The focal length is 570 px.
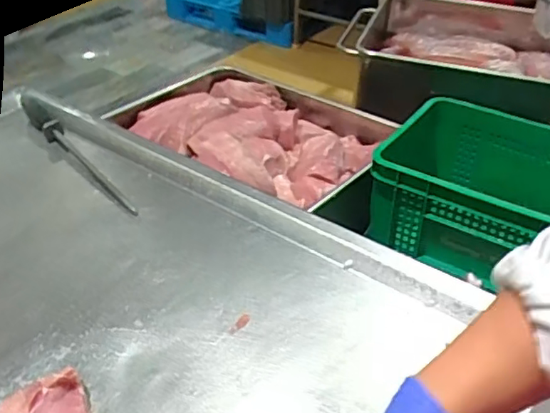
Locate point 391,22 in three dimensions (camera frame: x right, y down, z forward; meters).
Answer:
(0.486, -0.769, 2.382)

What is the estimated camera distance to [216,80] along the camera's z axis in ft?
5.62

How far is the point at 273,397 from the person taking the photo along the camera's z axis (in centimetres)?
62.9

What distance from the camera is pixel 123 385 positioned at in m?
0.65

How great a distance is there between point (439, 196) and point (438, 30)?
146.4 centimetres

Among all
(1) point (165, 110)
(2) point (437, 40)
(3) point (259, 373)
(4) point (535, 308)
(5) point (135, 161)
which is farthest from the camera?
(2) point (437, 40)

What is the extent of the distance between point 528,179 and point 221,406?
1.08m

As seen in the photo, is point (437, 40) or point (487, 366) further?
point (437, 40)

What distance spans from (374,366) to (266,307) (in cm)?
15.5

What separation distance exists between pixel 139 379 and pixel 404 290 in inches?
13.51

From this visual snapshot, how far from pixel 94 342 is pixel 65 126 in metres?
0.53

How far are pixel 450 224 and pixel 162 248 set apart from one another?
61.9 centimetres

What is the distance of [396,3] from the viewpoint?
90.11 inches

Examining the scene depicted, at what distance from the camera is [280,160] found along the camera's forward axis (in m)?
1.31

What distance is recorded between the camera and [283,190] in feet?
4.14

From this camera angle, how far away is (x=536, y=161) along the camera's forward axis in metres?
1.39

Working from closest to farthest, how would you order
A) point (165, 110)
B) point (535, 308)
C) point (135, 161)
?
point (535, 308)
point (135, 161)
point (165, 110)

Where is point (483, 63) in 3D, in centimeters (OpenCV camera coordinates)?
(82.9, -56.9, 227.2)

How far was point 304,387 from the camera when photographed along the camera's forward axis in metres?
0.64

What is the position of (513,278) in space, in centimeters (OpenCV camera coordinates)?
(16.4, 4.9, 39.2)

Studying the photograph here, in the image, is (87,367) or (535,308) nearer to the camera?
(535,308)

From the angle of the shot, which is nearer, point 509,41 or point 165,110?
point 165,110

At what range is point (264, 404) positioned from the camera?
62.3cm
